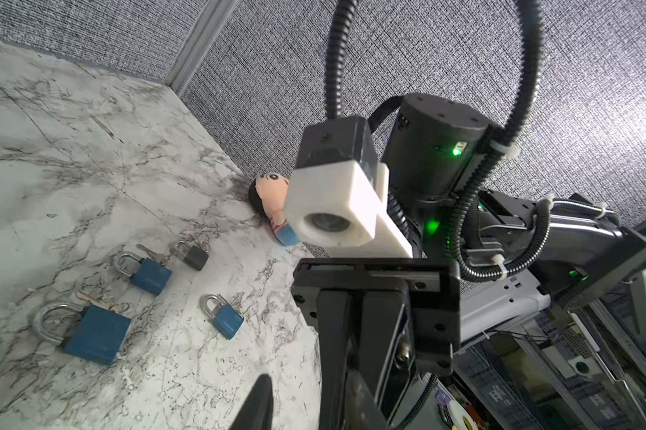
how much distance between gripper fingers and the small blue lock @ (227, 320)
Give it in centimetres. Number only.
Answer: 30.7
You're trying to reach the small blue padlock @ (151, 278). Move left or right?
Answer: left
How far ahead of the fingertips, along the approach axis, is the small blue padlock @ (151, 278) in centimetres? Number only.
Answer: 21.1
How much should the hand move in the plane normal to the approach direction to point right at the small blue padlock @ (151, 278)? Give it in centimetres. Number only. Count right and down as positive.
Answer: -18.6, 10.6
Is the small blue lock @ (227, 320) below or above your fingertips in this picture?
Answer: above
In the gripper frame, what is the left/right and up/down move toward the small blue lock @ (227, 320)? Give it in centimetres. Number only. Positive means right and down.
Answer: -10.7, 18.1
